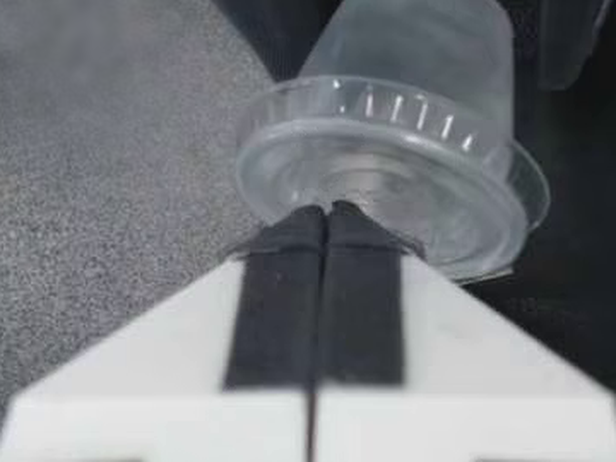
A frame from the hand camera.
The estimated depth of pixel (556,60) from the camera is 6.1 inches.
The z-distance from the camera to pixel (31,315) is 8.2 inches.
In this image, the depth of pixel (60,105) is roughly 8.5 inches.
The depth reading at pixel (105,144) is 8.2 inches.
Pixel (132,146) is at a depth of 8.2 inches.
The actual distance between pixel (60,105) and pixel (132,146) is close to 0.8 inches.
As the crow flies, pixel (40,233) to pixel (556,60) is 4.2 inches.
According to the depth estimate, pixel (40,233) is 8.3 inches from the camera.
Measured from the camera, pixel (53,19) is 8.6 inches away.
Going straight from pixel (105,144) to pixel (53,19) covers 1.2 inches.
